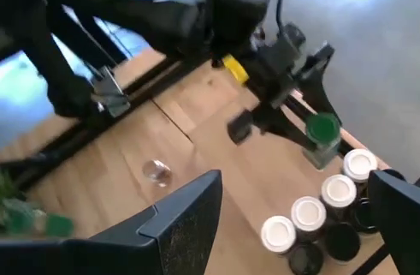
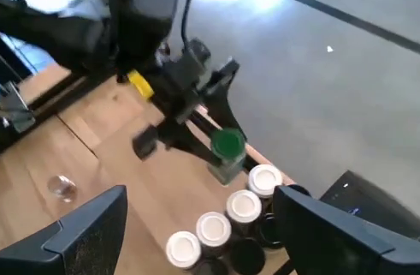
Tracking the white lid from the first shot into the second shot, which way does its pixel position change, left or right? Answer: Left.
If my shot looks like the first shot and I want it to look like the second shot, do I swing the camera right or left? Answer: Right.
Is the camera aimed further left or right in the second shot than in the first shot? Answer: Right.
